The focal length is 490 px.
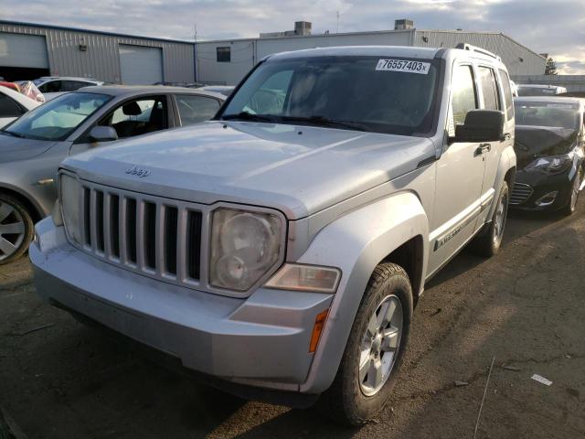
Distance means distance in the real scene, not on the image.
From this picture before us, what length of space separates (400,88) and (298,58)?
3.12ft

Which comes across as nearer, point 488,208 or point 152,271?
point 152,271

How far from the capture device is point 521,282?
4480 millimetres

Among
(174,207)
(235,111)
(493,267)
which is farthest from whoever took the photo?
(493,267)

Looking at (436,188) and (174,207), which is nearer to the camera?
(174,207)

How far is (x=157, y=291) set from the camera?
2086mm

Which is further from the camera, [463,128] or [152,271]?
[463,128]

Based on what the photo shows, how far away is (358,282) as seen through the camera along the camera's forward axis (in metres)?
2.02

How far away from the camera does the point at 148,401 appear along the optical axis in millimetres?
2650

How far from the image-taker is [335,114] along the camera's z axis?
3275 millimetres

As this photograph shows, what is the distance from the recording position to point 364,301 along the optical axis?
217 centimetres

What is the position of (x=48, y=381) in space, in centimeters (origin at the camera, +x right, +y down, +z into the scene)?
(-140, 93, 279)

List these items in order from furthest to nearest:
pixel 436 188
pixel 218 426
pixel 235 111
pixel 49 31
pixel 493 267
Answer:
pixel 49 31
pixel 493 267
pixel 235 111
pixel 436 188
pixel 218 426

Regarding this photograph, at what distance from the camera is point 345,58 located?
3562 mm

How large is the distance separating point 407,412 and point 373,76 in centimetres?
215

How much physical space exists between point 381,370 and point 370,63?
2.09 meters

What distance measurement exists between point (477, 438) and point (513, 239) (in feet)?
12.6

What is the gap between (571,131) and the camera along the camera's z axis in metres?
6.78

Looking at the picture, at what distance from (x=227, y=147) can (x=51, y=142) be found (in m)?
2.89

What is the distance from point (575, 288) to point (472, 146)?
182 cm

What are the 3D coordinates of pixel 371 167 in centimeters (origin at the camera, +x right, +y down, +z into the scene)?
(39, -25, 239)

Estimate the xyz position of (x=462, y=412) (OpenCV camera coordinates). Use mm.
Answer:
(919, 1042, 2621)

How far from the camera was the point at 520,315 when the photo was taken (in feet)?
12.5
